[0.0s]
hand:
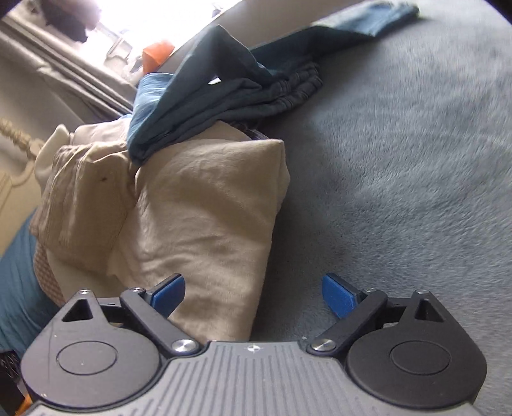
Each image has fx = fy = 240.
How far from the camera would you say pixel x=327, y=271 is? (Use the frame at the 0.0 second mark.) approx. 15.3 cm
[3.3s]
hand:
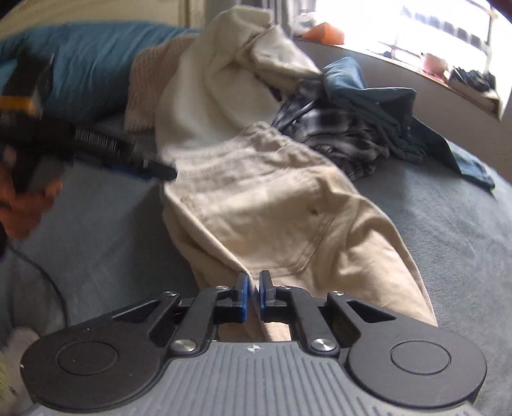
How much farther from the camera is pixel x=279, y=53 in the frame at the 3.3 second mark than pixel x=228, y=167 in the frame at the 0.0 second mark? 29.8 cm
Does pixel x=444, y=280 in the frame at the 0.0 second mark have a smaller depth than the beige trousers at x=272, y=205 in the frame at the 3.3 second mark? yes
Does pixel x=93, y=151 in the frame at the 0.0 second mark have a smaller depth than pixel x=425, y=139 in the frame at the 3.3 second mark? yes
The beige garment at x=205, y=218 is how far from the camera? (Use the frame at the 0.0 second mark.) approx. 17.8 cm
